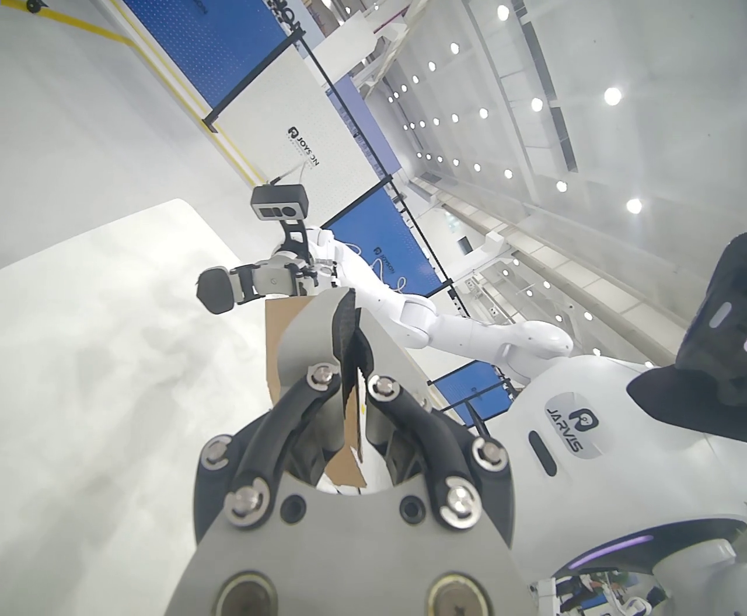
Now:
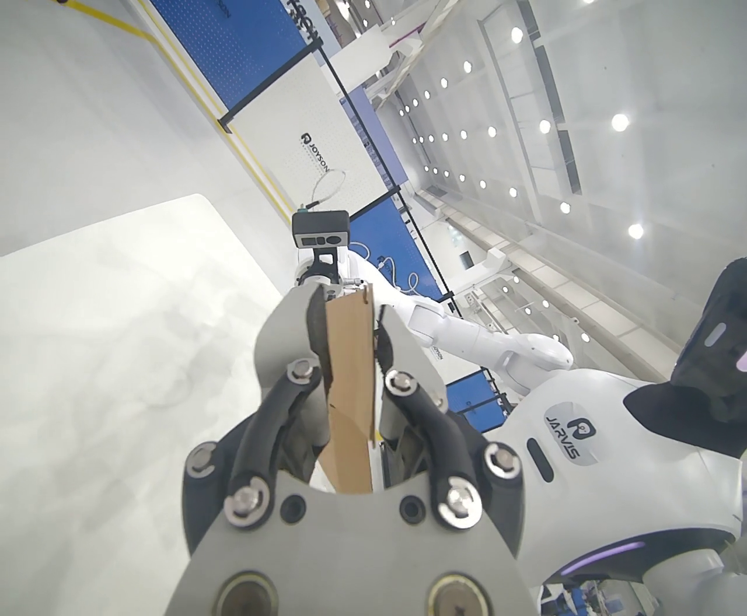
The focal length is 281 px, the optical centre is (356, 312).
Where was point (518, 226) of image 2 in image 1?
[515, 208]
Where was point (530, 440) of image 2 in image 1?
[531, 433]
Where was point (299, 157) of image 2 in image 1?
[288, 152]
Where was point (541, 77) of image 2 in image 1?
[530, 54]
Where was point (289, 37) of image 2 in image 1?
[269, 30]
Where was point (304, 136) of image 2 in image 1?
[291, 130]
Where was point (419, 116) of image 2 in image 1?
[409, 102]
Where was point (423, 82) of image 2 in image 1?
[410, 67]
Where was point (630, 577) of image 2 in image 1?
[640, 569]
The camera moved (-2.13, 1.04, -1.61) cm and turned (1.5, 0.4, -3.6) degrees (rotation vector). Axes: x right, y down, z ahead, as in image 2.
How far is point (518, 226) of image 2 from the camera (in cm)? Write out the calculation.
Same point in image 1: (515, 208)
Lens distortion: small
Without the rotation = (515, 208) rotated by (-1.5, -0.4, 3.6) degrees = (517, 227)
Disparity in x = 517 − 518 = -1 px, too small to triangulate
Depth by eye ≈ 576.9 cm
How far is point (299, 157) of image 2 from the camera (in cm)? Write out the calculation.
Same point in image 1: (288, 152)
Lens distortion: small
Without the rotation = (288, 152) rotated by (-1.5, -0.4, 3.6) degrees = (297, 157)
Disparity in x = 297 − 299 = -2 px, too small to triangulate
Depth by eye ≈ 274.6 cm
